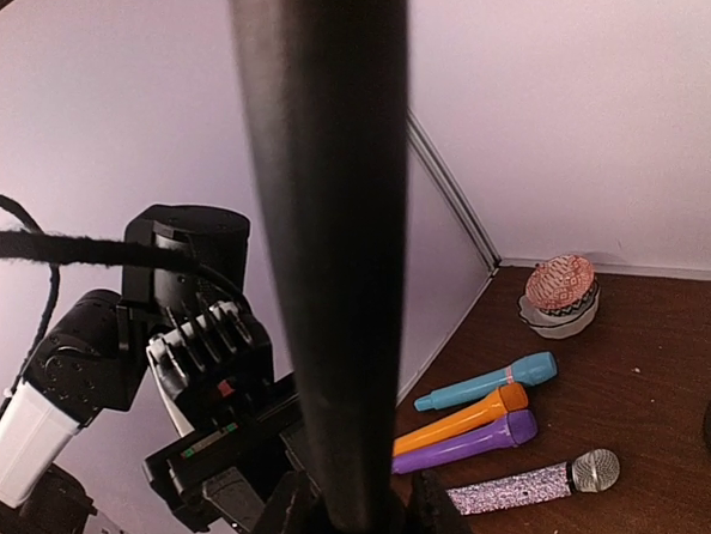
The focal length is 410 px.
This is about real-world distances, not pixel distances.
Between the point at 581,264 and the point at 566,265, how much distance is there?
0.03 m

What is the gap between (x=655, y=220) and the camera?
499mm

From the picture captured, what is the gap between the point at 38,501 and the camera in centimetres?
26.3

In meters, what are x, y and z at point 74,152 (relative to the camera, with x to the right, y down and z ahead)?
(-0.391, -0.160, 0.458)

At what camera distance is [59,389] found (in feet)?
0.65

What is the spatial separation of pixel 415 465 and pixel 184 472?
1.550 ft

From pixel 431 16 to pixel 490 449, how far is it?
0.63 metres

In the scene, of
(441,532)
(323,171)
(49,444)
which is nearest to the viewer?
(323,171)

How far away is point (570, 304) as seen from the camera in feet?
1.76

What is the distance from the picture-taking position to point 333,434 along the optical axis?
0.05 meters

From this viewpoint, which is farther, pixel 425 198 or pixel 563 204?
pixel 425 198

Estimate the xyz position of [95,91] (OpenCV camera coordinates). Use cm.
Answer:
(-37.3, -25.2, 46.3)

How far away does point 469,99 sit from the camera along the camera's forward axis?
0.61 m

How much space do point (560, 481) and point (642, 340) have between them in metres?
0.24

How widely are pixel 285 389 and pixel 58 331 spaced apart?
146 millimetres

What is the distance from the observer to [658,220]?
49.4cm

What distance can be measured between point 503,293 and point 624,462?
418 millimetres

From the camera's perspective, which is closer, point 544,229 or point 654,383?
point 654,383

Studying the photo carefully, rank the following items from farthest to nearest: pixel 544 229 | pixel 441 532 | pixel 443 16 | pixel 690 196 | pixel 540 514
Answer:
pixel 544 229 > pixel 443 16 > pixel 690 196 > pixel 540 514 > pixel 441 532

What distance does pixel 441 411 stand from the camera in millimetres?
615

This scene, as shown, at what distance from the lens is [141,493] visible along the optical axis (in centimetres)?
51.9

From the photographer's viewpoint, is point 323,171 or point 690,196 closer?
point 323,171

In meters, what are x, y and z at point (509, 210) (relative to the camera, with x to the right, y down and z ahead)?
(0.292, -0.108, 0.730)
